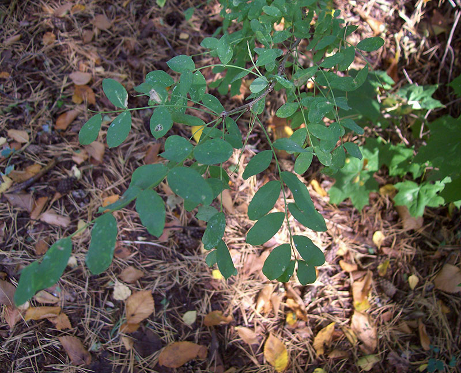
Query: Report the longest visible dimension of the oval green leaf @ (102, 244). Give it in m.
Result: About 0.032 m
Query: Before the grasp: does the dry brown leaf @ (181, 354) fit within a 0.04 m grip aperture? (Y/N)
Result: Y
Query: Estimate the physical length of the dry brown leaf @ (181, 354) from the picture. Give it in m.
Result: About 0.044 m
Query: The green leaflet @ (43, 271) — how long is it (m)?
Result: About 0.043 m
